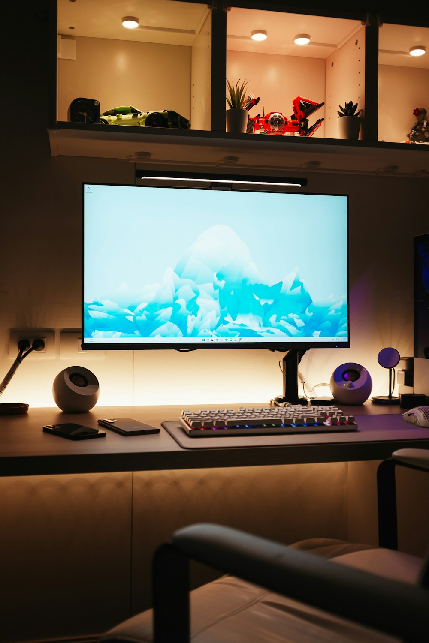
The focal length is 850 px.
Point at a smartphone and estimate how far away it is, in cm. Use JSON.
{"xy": [74, 431], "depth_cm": 172.4}
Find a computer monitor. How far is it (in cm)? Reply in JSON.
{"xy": [213, 266], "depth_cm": 201.5}
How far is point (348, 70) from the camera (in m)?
2.125
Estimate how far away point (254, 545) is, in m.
1.148
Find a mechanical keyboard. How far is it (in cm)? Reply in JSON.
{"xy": [266, 421], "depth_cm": 177.3}
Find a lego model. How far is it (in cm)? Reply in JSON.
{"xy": [144, 118], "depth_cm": 198.8}
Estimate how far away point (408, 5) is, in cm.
216.3
